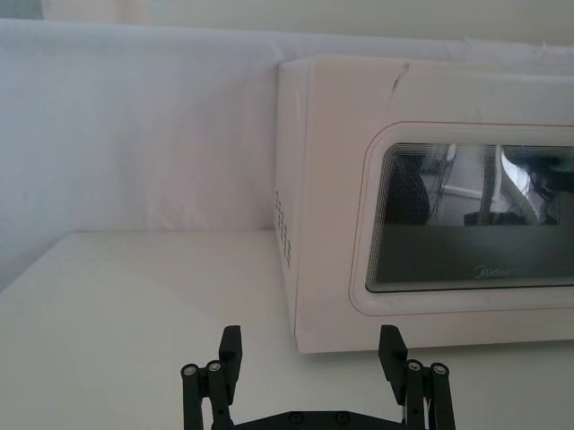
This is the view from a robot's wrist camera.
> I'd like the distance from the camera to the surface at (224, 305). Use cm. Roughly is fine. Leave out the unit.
40
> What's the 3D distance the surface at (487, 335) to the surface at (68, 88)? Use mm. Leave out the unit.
571
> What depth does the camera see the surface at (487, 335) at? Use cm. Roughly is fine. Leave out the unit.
32
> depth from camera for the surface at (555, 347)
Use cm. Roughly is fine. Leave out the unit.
36
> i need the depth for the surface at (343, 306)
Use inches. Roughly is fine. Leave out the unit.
11
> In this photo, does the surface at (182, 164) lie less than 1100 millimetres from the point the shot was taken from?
Yes.
